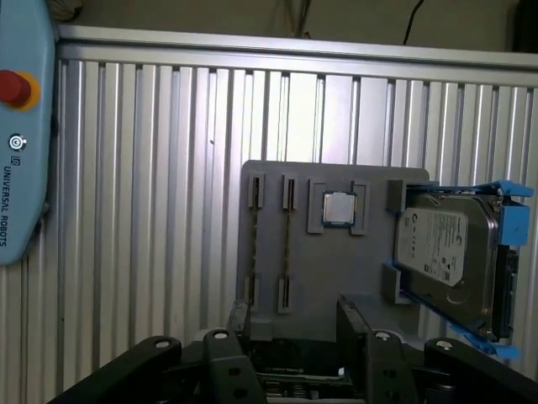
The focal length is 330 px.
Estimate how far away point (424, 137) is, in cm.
37.0
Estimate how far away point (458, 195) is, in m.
0.26
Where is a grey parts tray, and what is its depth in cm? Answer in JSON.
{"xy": [316, 225], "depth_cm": 35.6}
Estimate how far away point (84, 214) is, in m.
0.37
